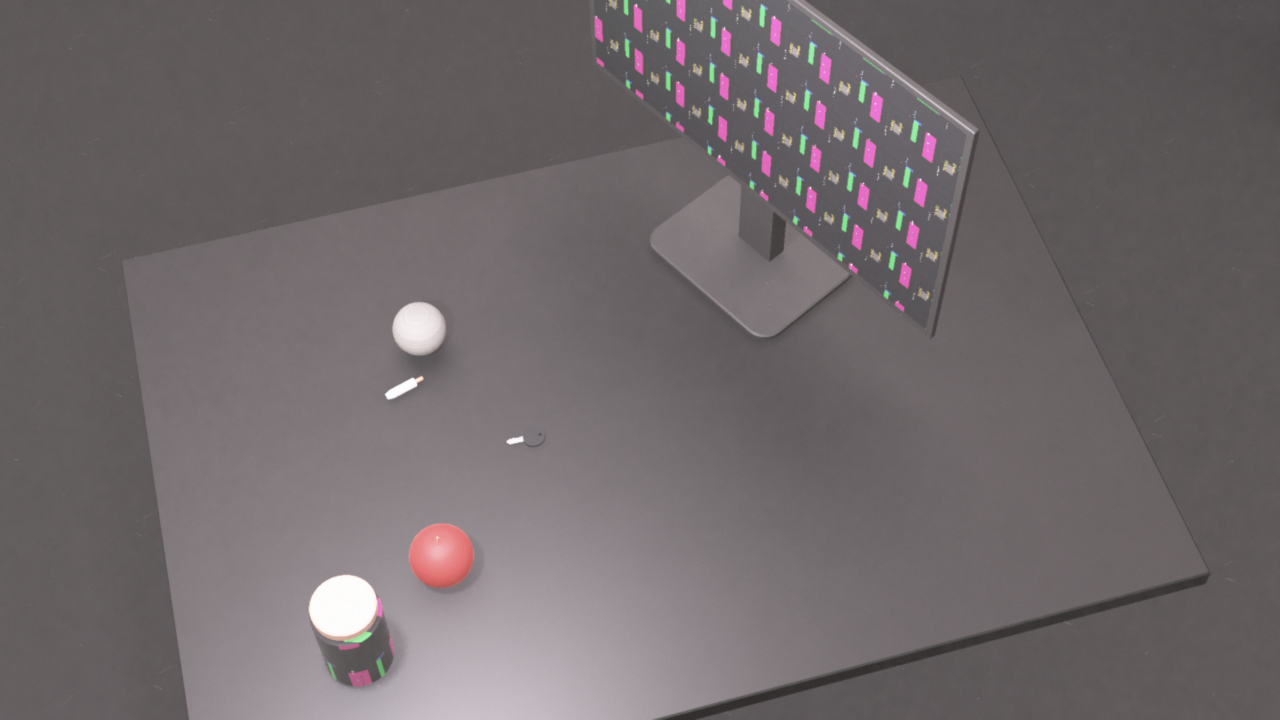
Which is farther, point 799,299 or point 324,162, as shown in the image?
point 324,162

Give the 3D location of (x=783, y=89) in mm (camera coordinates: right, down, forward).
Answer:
(156, -294, 1965)

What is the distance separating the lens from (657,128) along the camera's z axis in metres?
3.547

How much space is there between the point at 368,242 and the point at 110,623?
1043 mm

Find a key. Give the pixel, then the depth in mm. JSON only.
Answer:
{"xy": [530, 437], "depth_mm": 2123}

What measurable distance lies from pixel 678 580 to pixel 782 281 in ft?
1.395

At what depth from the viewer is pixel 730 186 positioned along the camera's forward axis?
231.8 centimetres

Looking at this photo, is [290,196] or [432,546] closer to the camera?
[432,546]

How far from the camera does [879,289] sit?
206.2 cm

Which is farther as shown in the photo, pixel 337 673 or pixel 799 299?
pixel 799 299

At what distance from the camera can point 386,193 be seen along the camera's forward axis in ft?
11.369

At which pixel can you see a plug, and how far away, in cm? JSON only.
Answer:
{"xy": [403, 388], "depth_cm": 215.5}

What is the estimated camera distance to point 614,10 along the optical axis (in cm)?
215.2

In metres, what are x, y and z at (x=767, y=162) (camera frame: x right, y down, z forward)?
(0.147, -0.228, 2.086)

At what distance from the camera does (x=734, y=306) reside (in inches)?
87.19

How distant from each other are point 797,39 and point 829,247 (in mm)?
296

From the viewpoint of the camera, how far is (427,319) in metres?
2.148

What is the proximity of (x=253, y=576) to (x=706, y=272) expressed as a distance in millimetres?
660

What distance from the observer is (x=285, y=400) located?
216.0cm
